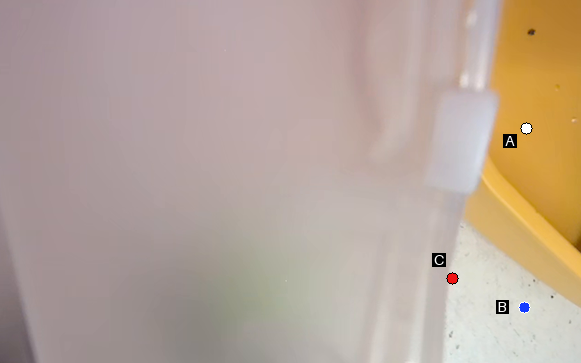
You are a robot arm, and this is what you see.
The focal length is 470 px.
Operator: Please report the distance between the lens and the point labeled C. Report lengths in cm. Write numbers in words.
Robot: Twenty-seven centimetres
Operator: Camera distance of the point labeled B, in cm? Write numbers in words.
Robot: Twenty-nine centimetres
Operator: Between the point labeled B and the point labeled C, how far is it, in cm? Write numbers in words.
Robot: Six centimetres
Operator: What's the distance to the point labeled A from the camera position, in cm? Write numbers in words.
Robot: Twenty-nine centimetres
